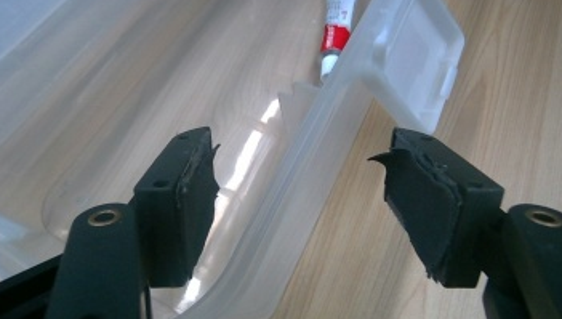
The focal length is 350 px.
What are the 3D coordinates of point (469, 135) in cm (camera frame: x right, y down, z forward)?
(11.7, -1.5, 21.6)

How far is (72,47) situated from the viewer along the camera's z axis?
309 millimetres

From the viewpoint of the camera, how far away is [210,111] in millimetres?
252

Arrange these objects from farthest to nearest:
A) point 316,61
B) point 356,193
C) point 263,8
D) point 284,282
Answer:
point 263,8
point 316,61
point 356,193
point 284,282

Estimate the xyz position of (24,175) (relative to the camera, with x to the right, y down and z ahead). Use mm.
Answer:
(-184, 11, 245)

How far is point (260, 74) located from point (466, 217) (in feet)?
0.695

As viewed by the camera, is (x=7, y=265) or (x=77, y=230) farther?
(x=7, y=265)

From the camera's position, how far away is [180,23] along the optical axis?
306mm

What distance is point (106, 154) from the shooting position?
0.802 feet

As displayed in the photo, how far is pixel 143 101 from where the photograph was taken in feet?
0.870

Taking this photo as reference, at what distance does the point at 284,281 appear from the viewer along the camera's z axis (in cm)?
18.7

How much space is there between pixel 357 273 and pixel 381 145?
82 millimetres

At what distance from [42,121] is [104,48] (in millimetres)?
81

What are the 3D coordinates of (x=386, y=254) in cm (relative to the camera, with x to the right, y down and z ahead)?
(5.7, 5.1, 18.8)

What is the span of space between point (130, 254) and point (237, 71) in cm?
22.3

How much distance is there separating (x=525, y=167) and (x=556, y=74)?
0.078 m

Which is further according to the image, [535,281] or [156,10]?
[156,10]

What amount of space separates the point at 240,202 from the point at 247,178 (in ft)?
0.054

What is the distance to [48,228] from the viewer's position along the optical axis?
8.71 inches

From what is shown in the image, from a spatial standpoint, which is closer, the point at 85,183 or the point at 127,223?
the point at 127,223

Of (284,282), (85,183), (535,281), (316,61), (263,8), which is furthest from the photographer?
(263,8)

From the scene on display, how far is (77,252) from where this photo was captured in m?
0.062

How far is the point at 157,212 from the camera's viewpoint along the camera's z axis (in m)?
0.075
